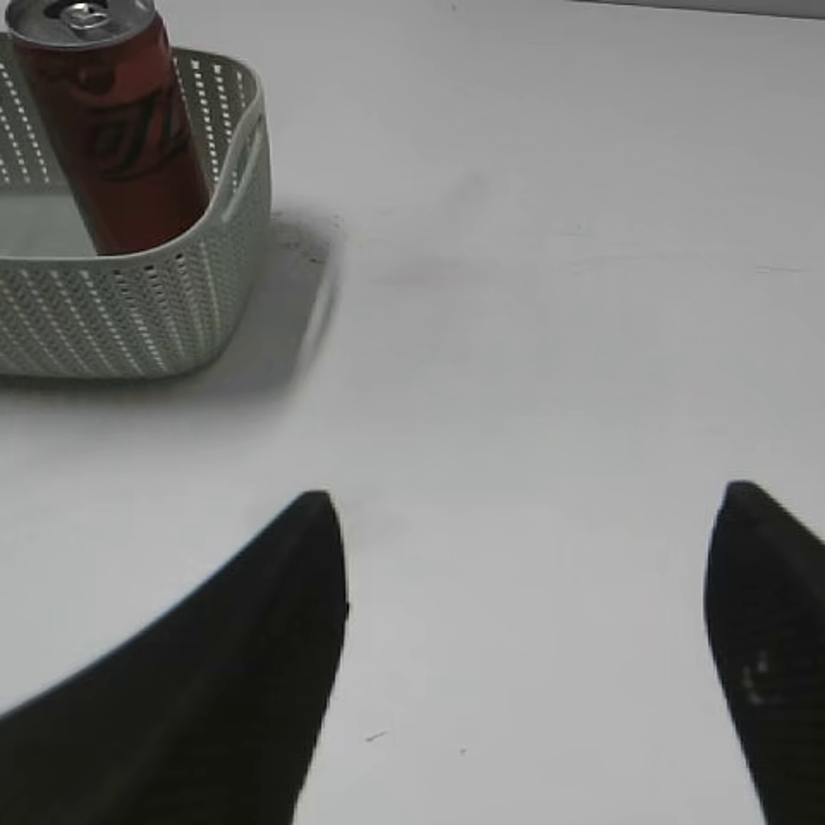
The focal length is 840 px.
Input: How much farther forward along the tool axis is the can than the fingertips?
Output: 22.7 cm
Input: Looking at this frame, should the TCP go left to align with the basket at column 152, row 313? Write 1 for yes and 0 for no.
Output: 1
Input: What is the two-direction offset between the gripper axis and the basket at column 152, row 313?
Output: Left 14.6 cm / down 4.1 cm
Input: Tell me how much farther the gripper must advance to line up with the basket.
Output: 22.1 cm
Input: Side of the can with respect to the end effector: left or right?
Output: Left
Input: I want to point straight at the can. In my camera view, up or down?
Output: Up
